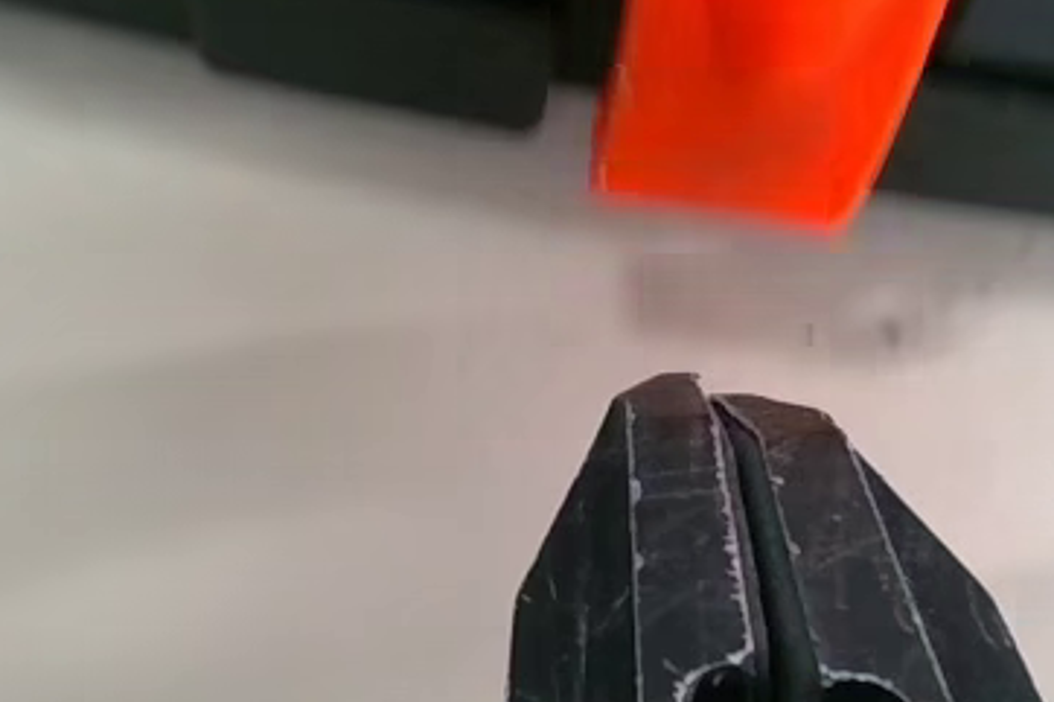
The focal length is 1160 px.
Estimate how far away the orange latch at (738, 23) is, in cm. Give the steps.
True size ≈ 3.0 cm
Endpoints: (627, 3), (928, 58)
Size in the image = √((928 − 627)² + (58 − 3)²) = 306 px
Depth = focal length × true size / size in the image = 1160 × 3.0 / 306 = 11.4 cm
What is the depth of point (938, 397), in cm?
14.0
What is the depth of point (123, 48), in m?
0.139
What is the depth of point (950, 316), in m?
0.146
